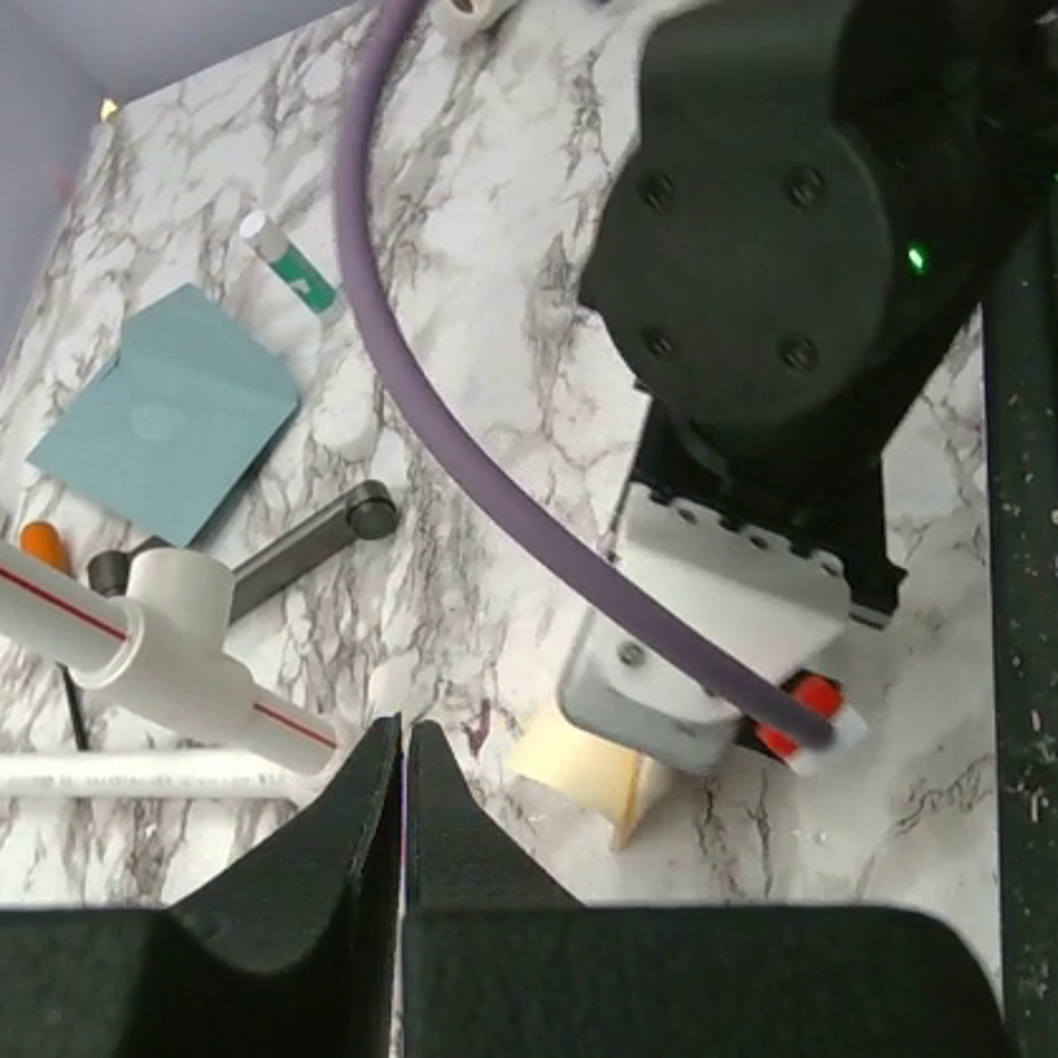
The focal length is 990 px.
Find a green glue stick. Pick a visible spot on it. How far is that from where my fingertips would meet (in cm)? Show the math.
Where the fingertips would meet: at (408, 744), depth ≈ 14.9 cm
Green glue stick: at (261, 233), depth ≈ 55.8 cm
Ahead = object depth - fingertip depth = 55.8 - 14.9 = 40.9 cm
Right of the fingertips ≈ -10.2 cm
Down from the fingertips ≈ -23.7 cm
Total distance = √(ahead² + right² + down²) = √(40.9² + (-10.2)² + (-23.7)²) = 48.4 cm
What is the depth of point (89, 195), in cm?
85.6
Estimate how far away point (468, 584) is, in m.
0.485
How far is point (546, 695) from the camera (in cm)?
44.0
